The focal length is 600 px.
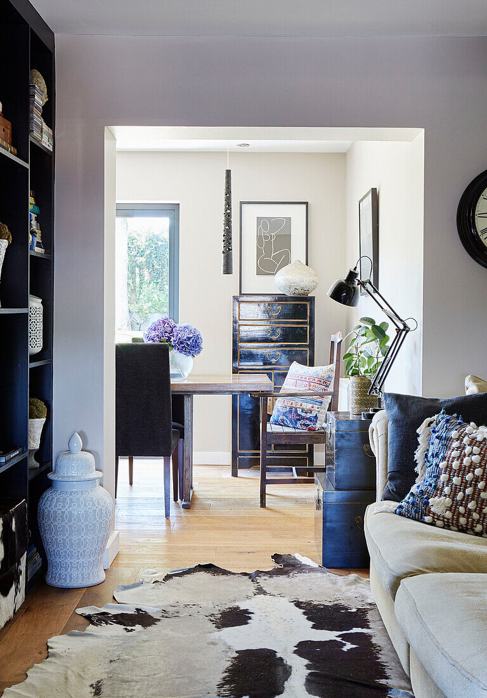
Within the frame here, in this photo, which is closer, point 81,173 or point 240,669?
point 240,669

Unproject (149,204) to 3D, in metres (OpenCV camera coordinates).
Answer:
(-0.80, -1.23, 5.16)

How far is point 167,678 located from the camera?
183cm

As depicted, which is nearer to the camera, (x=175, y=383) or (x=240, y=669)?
(x=240, y=669)

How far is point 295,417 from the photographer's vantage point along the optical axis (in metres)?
4.02

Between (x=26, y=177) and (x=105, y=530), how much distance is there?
1.54 meters

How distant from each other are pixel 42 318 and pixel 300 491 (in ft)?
7.51

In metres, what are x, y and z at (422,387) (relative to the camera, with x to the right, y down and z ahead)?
(0.84, 0.18, 2.84)

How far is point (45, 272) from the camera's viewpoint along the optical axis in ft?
9.18

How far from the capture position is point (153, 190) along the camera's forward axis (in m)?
5.07

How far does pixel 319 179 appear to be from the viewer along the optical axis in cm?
507

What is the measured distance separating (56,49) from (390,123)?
158 centimetres

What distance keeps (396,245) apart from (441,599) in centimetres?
220

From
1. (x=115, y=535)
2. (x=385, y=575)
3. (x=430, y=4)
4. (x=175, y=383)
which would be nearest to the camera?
(x=385, y=575)

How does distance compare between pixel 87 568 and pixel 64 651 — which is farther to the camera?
pixel 87 568

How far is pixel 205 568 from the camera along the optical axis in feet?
8.98

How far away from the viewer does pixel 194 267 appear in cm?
507

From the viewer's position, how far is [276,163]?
5066 mm

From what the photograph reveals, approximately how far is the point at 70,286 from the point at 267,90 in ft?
4.23

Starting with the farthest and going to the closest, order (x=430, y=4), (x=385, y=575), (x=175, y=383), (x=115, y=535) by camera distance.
(x=175, y=383) → (x=115, y=535) → (x=430, y=4) → (x=385, y=575)

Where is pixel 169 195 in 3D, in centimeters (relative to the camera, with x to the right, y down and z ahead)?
(-62, -129, 507)

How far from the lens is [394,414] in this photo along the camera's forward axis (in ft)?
7.57

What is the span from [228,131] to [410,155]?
913 mm
